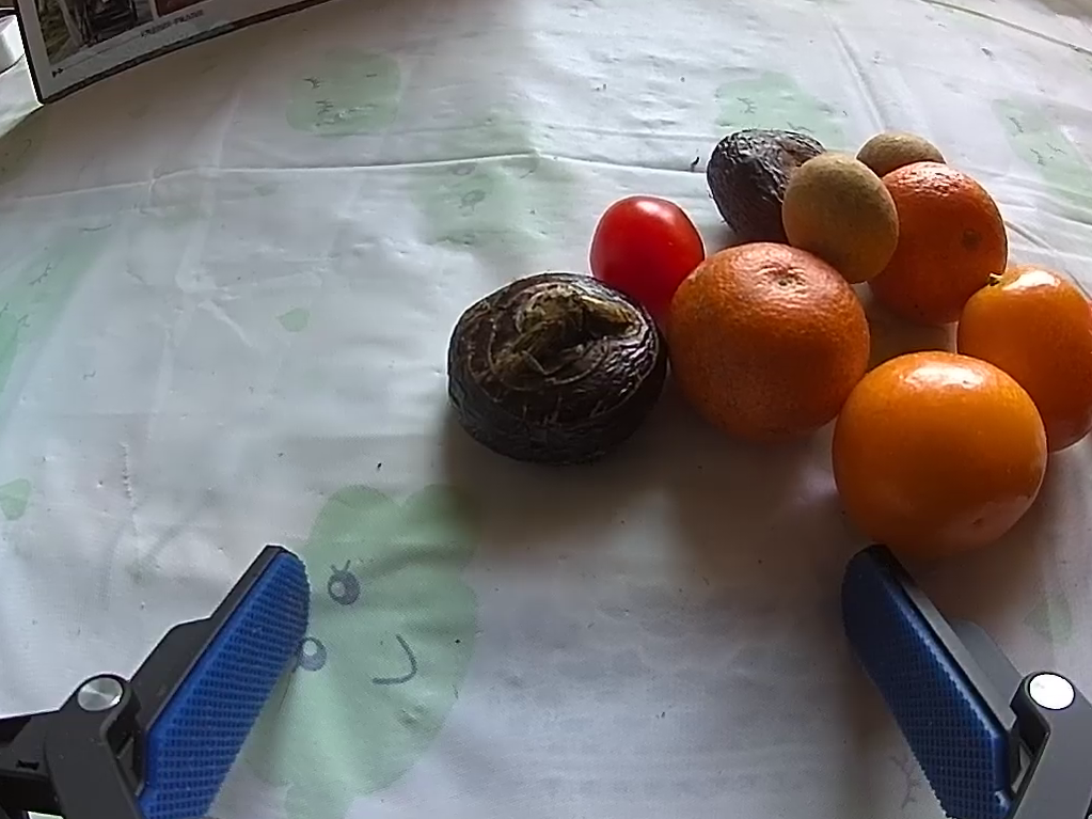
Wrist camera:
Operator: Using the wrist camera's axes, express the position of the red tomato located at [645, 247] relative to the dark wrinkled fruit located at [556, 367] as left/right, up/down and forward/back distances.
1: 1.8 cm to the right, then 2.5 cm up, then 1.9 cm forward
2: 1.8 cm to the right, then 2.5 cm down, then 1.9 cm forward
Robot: 1
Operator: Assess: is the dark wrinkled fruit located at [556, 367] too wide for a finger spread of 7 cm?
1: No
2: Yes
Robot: 1
